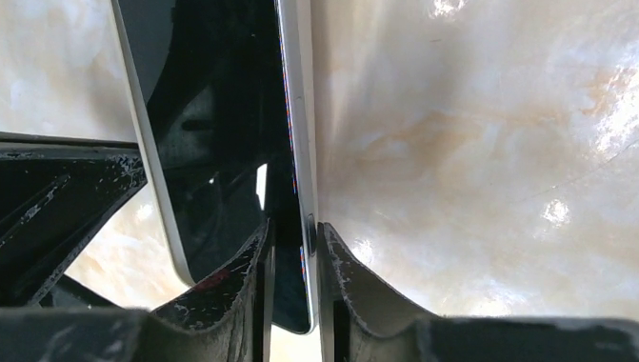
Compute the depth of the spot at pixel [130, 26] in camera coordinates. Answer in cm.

Its depth is about 14.3 cm.

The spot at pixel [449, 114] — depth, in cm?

The spot at pixel [449, 114] sits about 12.8 cm away.

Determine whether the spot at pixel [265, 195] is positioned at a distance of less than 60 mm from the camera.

No

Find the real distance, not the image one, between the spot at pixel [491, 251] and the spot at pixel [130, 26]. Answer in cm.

It's about 15.0 cm.

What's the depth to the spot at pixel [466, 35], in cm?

Its depth is about 11.6 cm.

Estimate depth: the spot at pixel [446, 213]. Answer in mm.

144 mm or so.

